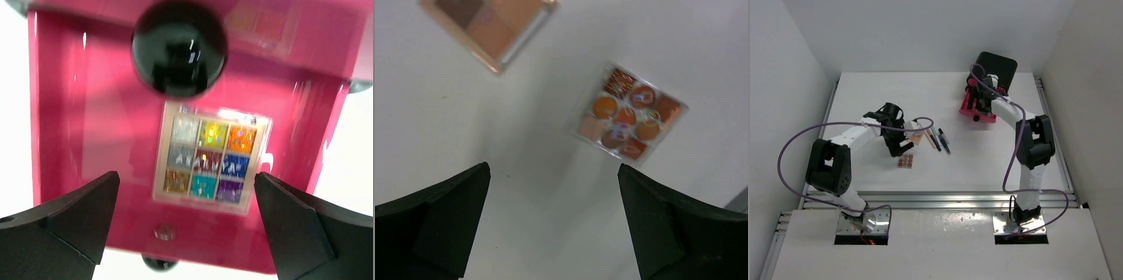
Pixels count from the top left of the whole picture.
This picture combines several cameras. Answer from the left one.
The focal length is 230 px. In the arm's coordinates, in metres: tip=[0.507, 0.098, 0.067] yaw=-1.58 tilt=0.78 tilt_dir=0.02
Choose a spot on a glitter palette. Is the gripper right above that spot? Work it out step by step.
Glitter palette: pixel (210, 160)
Where the gripper would land: (187, 171)
Offset right in the image ≈ 0.016 m
Offset up in the image ≈ 0.008 m
Image right, in the arm's axes = (cos(yaw), sin(yaw)) = (cos(-1.58), sin(-1.58)) = (-0.009, -1.000)
Image up, in the arm's axes = (-sin(yaw), cos(yaw)) = (1.000, -0.009)
Move = offset right · image right + offset up · image up = 0.016 · (-0.009, -1.000) + 0.008 · (1.000, -0.009) = (0.008, -0.016) m
New position = tip + move = (0.507, 0.098) + (0.008, -0.016) = (0.515, 0.082) m
Distance to move = √(0.008² + (-0.016)²) = 0.018 m
Lined up (within 0.02 m)? 0.018 < 0.02, so yes
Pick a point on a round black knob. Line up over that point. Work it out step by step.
Round black knob: pixel (178, 46)
Where the gripper would land: (187, 171)
Offset right in the image ≈ 0.001 m
Offset up in the image ≈ 0.055 m
Image right, in the arm's axes = (cos(yaw), sin(yaw)) = (cos(-1.58), sin(-1.58)) = (-0.009, -1.000)
Image up, in the arm's axes = (-sin(yaw), cos(yaw)) = (1.000, -0.009)
Move = offset right · image right + offset up · image up = 0.001 · (-0.009, -1.000) + 0.055 · (1.000, -0.009) = (0.055, -0.001) m
New position = tip + move = (0.507, 0.098) + (0.055, -0.001) = (0.562, 0.097) m
Distance to move = √(0.055² + (-0.001)²) = 0.055 m
Lined up before the move (within 0.02 m)? 0.055 ≥ 0.02, so no
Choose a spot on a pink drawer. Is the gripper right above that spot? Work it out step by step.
Pink drawer: pixel (88, 117)
Where the gripper would land: (187, 171)
Offset right in the image ≈ -0.067 m
Offset up in the image ≈ 0.039 m
Image right, in the arm's axes = (cos(yaw), sin(yaw)) = (cos(-1.58), sin(-1.58)) = (-0.009, -1.000)
Image up, in the arm's axes = (-sin(yaw), cos(yaw)) = (1.000, -0.009)
Move = offset right · image right + offset up · image up = -0.067 · (-0.009, -1.000) + 0.039 · (1.000, -0.009) = (0.040, 0.067) m
New position = tip + move = (0.507, 0.098) + (0.040, 0.067) = (0.547, 0.165) m
Distance to move = √(0.040² + 0.067²) = 0.078 m
Lined up (within 0.02 m)? 0.078 ≥ 0.02, so no
